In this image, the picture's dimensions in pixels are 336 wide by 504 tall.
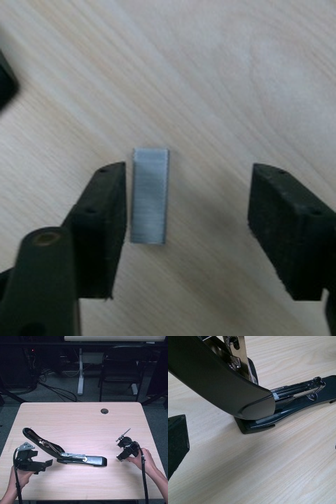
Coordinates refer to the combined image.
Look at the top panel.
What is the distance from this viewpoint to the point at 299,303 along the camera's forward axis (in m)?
0.12

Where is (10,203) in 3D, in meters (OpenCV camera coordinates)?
(-0.061, 0.014, 0.117)

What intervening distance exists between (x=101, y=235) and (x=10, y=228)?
2.73 inches

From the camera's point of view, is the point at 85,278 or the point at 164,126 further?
the point at 164,126

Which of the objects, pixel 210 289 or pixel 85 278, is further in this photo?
pixel 210 289

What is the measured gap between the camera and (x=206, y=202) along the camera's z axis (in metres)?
0.12

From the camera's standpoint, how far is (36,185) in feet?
0.38

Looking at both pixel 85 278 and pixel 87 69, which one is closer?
pixel 85 278

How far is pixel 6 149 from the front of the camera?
11.6 cm

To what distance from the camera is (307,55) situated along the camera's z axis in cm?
11.6

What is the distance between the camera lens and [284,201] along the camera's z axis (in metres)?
0.07

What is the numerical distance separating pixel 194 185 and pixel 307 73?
0.06m

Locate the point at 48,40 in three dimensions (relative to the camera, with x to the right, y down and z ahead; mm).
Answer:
(-46, -49, 115)

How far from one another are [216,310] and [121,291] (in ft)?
0.12

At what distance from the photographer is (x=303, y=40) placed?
11.6 cm

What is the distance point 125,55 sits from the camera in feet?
0.38

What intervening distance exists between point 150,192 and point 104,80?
5.0 centimetres
